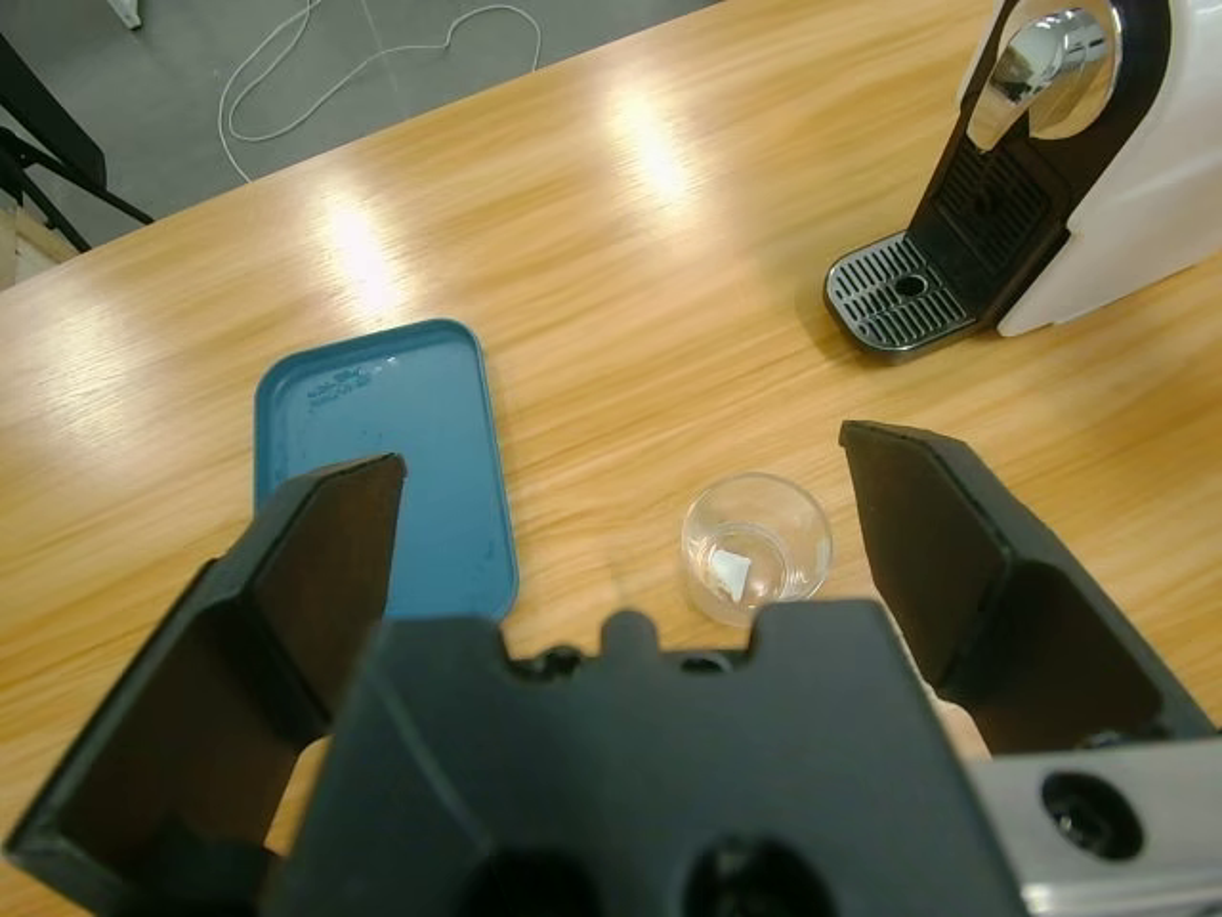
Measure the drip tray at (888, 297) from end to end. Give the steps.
True span ≈ 8.2 cm
Opposite edges: (854, 253), (926, 347)
Apparent span = √((926 − 854)² + (347 − 253)²) = 118 px
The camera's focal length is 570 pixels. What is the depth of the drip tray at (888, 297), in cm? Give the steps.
Distance = focal length × true span / apparent span = 570 × 8.2 / 118 = 39.6 cm
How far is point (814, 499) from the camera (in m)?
0.359
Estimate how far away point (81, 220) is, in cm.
152.0
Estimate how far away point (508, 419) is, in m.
0.401
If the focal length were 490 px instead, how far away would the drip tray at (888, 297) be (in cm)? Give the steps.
Distance = focal length × true span / apparent span = 490 × 8.2 / 118 = 34.1 cm
